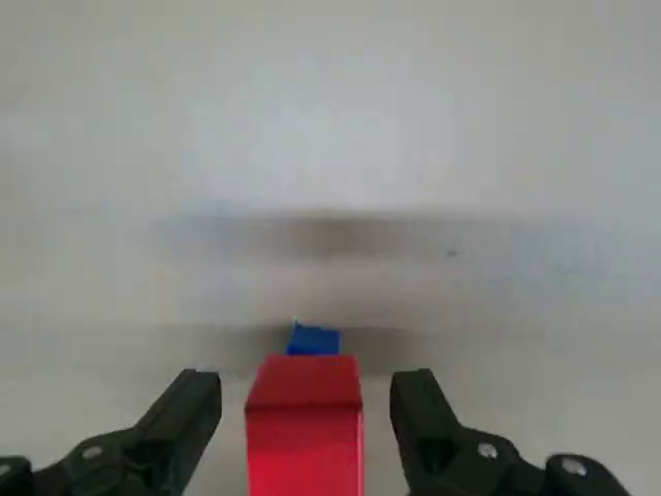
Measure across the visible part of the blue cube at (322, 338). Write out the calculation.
True size ~ 3.3 cm
Endpoints: (289, 338), (341, 338)
Apparent size = 341 - 289 = 52 px
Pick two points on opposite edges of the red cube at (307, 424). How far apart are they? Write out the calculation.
True size ~ 4.7 cm
Endpoints: (245, 424), (363, 424)
Apparent size = 363 - 245 = 118 px
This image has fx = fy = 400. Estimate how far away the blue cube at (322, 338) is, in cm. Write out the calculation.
Depth = focal length * true size / apparent size = 400 * 3.3 / 52 = 25.4 cm
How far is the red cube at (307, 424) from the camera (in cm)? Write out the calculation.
Depth = focal length * true size / apparent size = 400 * 4.7 / 118 = 15.9 cm
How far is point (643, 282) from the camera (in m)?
0.26
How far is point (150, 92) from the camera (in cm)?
24.6
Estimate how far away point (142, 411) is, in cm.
27.6
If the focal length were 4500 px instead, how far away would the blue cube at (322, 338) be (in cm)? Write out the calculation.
Depth = focal length * true size / apparent size = 4500 * 3.3 / 52 = 285.6 cm
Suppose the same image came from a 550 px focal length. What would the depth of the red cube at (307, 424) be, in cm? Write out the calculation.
Depth = focal length * true size / apparent size = 550 * 4.7 / 118 = 21.9 cm
